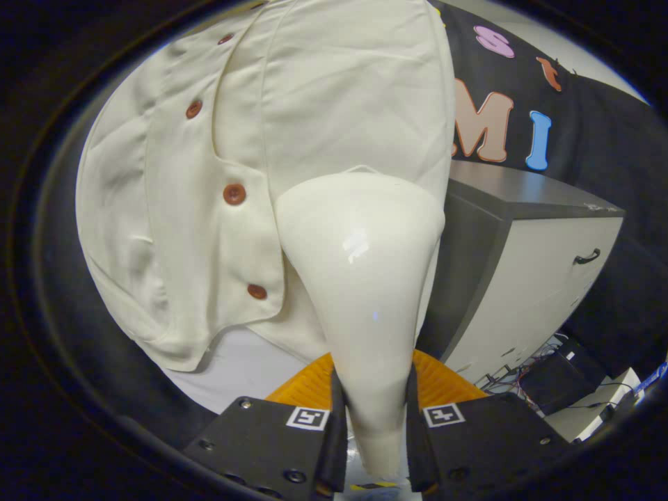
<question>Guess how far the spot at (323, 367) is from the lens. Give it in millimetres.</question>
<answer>116 millimetres</answer>
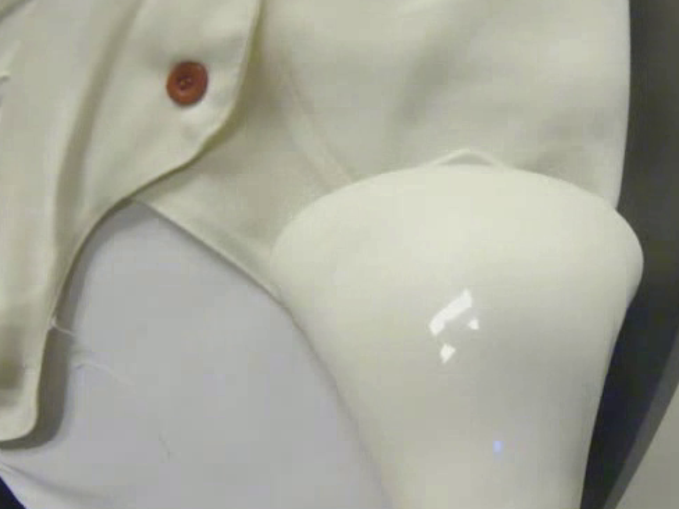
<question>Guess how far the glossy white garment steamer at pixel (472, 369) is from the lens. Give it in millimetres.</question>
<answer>100 millimetres</answer>
